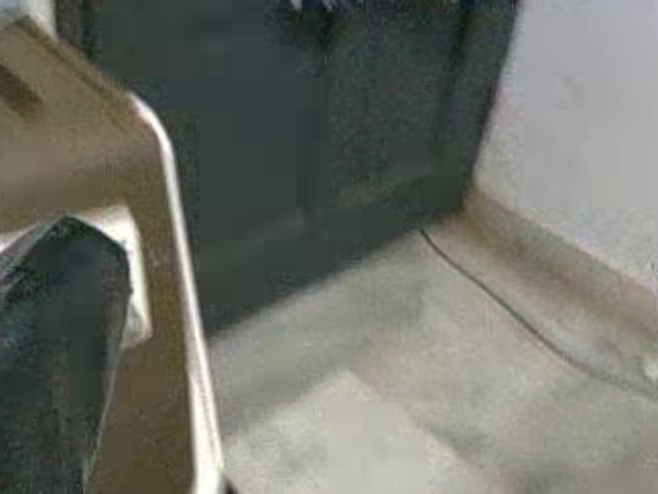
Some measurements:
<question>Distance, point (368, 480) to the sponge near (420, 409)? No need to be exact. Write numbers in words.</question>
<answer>Sponge not found.</answer>
<question>depth check: the dark door near (287, 57) beyond point (155, 141)?</question>
<answer>Yes.</answer>
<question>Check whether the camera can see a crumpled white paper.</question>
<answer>No.</answer>
